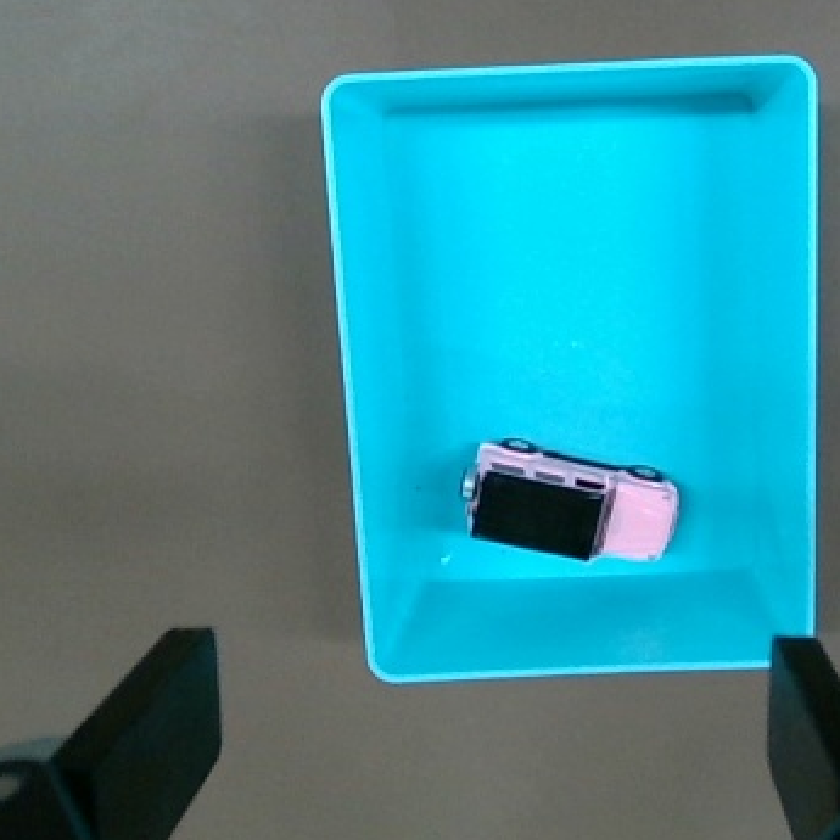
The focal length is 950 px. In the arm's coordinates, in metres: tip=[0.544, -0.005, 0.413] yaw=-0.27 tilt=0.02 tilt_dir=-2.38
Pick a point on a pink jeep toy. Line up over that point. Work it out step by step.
Pink jeep toy: at (534, 497)
Where the gripper would land: (547, 319)
Offset right in the image: about -0.008 m
Offset up in the image: about -0.096 m
Image right, in the arm's axes = (cos(yaw), sin(yaw)) = (cos(-0.27), sin(-0.27)) = (0.964, -0.267)
Image up, in the arm's axes = (-sin(yaw), cos(yaw)) = (0.267, 0.964)
Move = offset right * image right + offset up * image up = -0.008 * (0.964, -0.267) + (-0.096) * (0.267, 0.964) = (-0.033, -0.090) m
Target = tip + move = (0.544, -0.005) + (-0.033, -0.090) = (0.511, -0.095) m
Length of the move = sqrt((-0.033)^2 + (-0.090)^2) = 0.096 m
Lined up to begin with (within 0.02 m)? 0.096 >= 0.02, so no
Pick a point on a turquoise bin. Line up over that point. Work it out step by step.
Turquoise bin: at (575, 247)
Where the gripper would land: (547, 319)
Offset right in the image: about 0.018 m
Offset up in the image: about 0.044 m
Image right, in the arm's axes = (cos(yaw), sin(yaw)) = (cos(-0.27), sin(-0.27)) = (0.964, -0.267)
Image up, in the arm's axes = (-sin(yaw), cos(yaw)) = (0.267, 0.964)
Move = offset right * image right + offset up * image up = 0.018 * (0.964, -0.267) + 0.044 * (0.267, 0.964) = (0.029, 0.038) m
Target = tip + move = (0.544, -0.005) + (0.029, 0.038) = (0.573, 0.033) m
Length of the move = sqrt(0.029^2 + 0.038^2) = 0.048 m
Lined up to begin with (within 0.02 m)? 0.048 >= 0.02, so no
